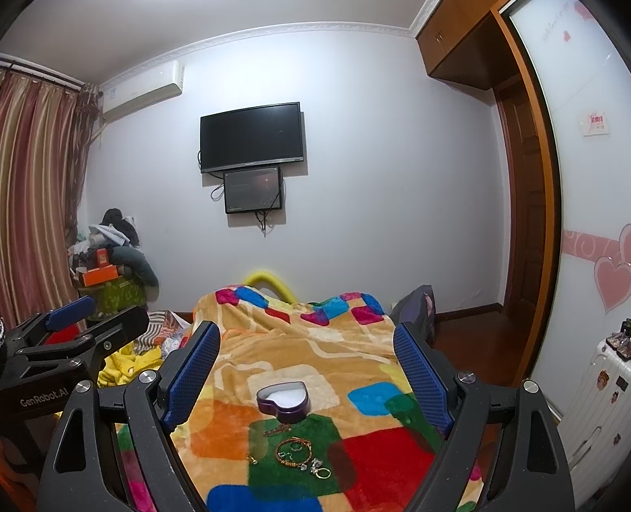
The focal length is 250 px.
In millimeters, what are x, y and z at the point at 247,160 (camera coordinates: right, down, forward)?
(-448, -642, 1555)

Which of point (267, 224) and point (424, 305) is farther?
point (267, 224)

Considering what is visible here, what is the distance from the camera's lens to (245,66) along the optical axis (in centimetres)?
147.9

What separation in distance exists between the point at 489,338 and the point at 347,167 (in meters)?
1.662

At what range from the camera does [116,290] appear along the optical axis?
4.469 feet

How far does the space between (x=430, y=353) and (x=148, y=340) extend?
126.5 centimetres

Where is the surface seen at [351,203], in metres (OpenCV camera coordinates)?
(0.251, -0.363, 1.694)

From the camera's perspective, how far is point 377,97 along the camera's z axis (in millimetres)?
1555

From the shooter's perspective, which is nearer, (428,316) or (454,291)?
(428,316)

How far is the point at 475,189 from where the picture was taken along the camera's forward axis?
1688mm

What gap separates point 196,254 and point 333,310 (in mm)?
1216

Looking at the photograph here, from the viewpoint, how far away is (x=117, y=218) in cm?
156.5

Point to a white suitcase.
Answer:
(597, 397)

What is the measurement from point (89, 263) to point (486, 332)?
3.043 m

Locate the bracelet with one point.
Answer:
[293, 452]

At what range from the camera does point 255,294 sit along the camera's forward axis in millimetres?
1050

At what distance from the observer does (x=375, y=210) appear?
1.706 meters

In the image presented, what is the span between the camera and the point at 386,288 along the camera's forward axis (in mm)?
1810
